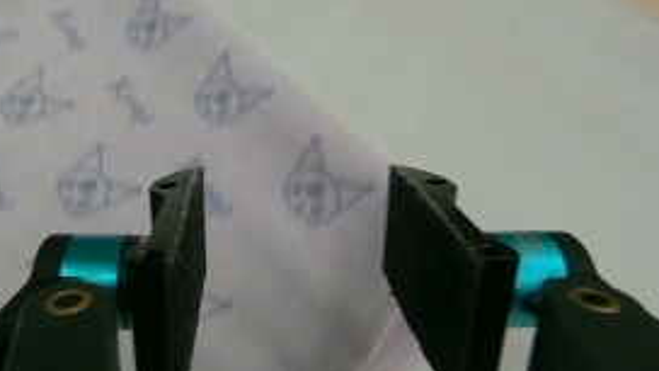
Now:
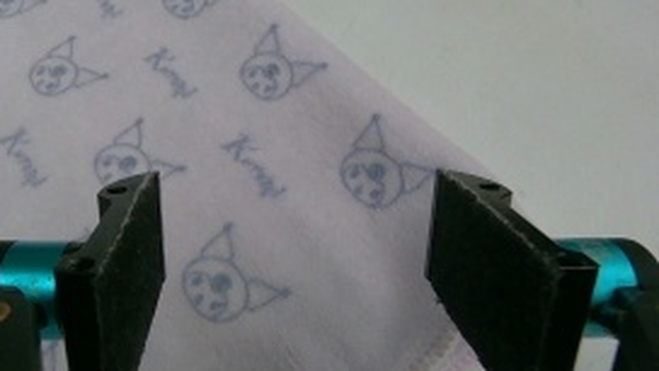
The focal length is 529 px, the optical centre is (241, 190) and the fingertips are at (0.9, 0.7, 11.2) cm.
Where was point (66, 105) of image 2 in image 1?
[34, 132]
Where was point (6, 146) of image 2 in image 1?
out of view
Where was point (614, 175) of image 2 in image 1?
[542, 187]
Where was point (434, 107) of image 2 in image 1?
[372, 128]
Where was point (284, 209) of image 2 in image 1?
[231, 227]
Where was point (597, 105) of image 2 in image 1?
[528, 122]
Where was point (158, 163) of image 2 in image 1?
[116, 186]
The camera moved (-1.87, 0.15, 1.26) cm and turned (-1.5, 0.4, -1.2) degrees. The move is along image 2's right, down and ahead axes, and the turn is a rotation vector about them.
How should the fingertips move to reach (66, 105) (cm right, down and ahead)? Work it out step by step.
In image 1: (34, 132)
Lens distortion: small
Corrected for the turn = (34, 132) rotated by (1.5, -0.4, 1.2) degrees = (30, 113)
Disparity in x = 30 - 66 = -36 px
Pixels from centre = 30 - 241 = -211 px
Depth = (focal length * move right - pixels from centre * move ahead) / disparity = (529 * (-1.87) - (-211) * 1.26) / (-36) = (-989.23 - (-265.86)) / (-36) = -723.37 / (-36) = 20.1 cm
Right of the camera = (x - centre x) * depth / focal length = (66 - 241) * 20.1 / 529 = -6.6 cm
Down from the camera = (y - centre y) * depth / focal length = (105 - 190) * 20.1 / 529 = -3.2 cm
Offset = (right, down, depth) - fingertips = (-6.6, -3.2, 20.1) - (0.9, 0.7, 11.2) = (-7.5, -3.9, 8.9) cm
Between the fingers? no
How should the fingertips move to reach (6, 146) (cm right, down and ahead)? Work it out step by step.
In image 1: out of view, so can't triangulate
Depth by eye: about 18.8 cm
Right of the camera = (x - centre x) * depth / focal length = (6 - 241) * 18.8 / 529 = -8.4 cm
Down from the camera = (y - centre y) * depth / focal length = (146 - 190) * 18.8 / 529 = -1.6 cm
Offset = (right, down, depth) - fingertips = (-8.4, -1.6, 18.8) - (0.9, 0.7, 11.2) = (-9.3, -2.3, 7.6) cm
Between the fingers? no
